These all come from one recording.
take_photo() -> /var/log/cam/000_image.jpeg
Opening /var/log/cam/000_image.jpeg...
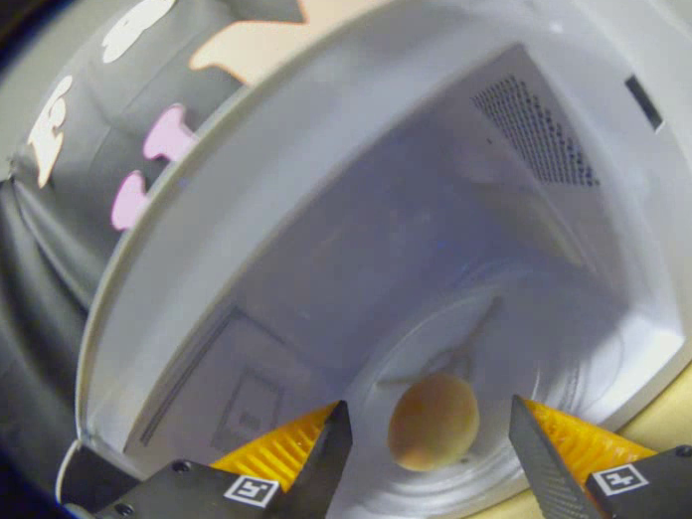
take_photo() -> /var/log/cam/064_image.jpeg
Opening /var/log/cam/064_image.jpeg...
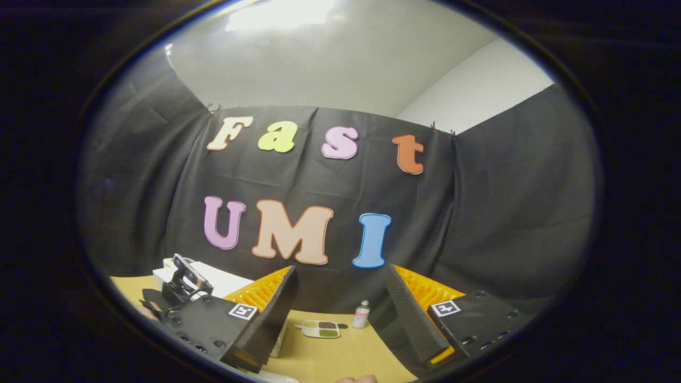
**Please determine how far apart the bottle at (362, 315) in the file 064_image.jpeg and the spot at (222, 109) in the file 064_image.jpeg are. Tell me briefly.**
Roughly 164.4 centimeters in a straight line.

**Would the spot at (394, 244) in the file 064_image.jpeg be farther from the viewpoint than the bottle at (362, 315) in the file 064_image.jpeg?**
yes

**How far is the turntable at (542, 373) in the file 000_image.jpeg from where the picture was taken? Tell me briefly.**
It's about 16.1 centimeters away.

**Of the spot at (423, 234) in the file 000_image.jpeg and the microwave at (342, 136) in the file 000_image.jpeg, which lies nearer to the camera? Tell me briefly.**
The microwave at (342, 136) in the file 000_image.jpeg is closest.

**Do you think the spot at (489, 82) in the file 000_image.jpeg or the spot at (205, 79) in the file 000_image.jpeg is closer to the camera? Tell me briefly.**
Closer: the spot at (489, 82) in the file 000_image.jpeg

